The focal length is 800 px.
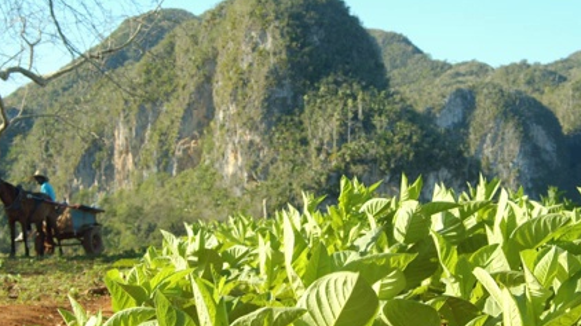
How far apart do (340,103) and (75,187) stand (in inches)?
1128

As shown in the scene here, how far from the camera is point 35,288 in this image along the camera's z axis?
298 inches

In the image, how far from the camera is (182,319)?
4.19 ft

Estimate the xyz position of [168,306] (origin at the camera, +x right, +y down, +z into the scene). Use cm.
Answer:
(-19, 22, 123)

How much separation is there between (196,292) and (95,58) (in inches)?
421

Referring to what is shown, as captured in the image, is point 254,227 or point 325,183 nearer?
point 254,227

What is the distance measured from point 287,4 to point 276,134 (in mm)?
12837

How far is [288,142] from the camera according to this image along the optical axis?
66.5 m

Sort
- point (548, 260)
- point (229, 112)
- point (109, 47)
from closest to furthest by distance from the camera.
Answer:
point (548, 260), point (109, 47), point (229, 112)

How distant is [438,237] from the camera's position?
57.3 inches

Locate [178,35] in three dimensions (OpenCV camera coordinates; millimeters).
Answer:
(-11044, -12612, 79131)

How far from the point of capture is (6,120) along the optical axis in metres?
12.0

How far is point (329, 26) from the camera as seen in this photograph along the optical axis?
235 ft

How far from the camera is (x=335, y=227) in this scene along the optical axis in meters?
2.32

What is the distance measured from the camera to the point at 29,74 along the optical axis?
11.5 metres

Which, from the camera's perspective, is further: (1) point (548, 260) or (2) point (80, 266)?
(2) point (80, 266)

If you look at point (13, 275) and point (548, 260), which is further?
point (13, 275)

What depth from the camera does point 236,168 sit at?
67.4 m

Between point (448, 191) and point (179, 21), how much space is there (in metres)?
11.6

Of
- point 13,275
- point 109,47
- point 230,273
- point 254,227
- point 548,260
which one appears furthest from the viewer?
point 109,47

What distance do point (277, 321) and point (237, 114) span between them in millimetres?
69373

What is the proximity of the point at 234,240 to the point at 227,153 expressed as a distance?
67050mm

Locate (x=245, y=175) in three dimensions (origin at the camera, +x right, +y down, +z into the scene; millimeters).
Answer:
(-3684, 1019, 66100)
